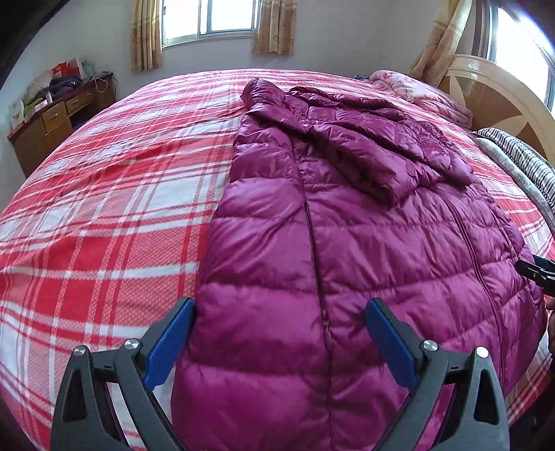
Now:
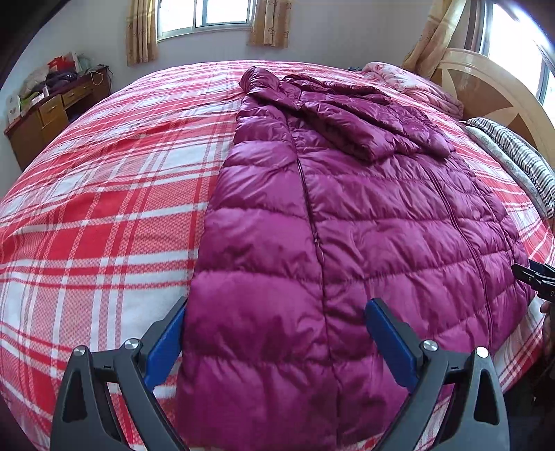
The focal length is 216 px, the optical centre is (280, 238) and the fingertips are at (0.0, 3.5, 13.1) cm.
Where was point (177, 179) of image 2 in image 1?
[163, 226]
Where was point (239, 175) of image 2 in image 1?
[233, 233]
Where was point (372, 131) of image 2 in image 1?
[393, 163]
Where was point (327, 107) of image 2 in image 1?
[340, 131]
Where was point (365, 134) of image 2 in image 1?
[386, 169]
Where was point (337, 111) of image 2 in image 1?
[352, 138]
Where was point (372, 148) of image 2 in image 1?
[394, 188]
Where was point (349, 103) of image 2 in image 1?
[363, 123]
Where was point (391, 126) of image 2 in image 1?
[410, 152]
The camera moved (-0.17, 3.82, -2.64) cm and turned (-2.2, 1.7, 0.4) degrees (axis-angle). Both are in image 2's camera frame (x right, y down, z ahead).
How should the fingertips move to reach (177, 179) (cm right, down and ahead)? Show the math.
Match in image 1: (163, 226)
Lens distortion: too large to triangulate
Depth ≈ 16.8 cm
Right of the camera ≈ -9.0 cm
Down from the camera ≈ -5.2 cm
Offset = (right, down, depth) − fingertips = (-9.0, -5.2, 16.8) − (0.0, 3.5, 13.1) = (-9.0, -8.7, 3.7) cm
Between the fingers? no
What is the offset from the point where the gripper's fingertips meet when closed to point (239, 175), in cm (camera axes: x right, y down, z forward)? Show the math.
Match in image 1: (233, 233)
Lens distortion: small
With the camera's turn undone = (233, 233) rotated by (2.2, -1.7, -0.4) degrees = (226, 225)
Shift in y = 225 − 175 = 50 px
Pixels from centre = 225 − 238 = -13 px
Depth = (focal length × move down − pixels from centre × move ahead) ÷ shift = (216 × 3.82 − (-13) × (-2.64)) ÷ 50 = (825.12 − 34.32) ÷ 50 = 790.8 ÷ 50 = 15.8 cm
Right of the camera ≈ -3.2 cm
Down from the camera ≈ -4.8 cm
Offset = (right, down, depth) − fingertips = (-3.2, -4.8, 15.8) − (0.0, 3.5, 13.1) = (-3.2, -8.3, 2.7) cm
Between the fingers? no
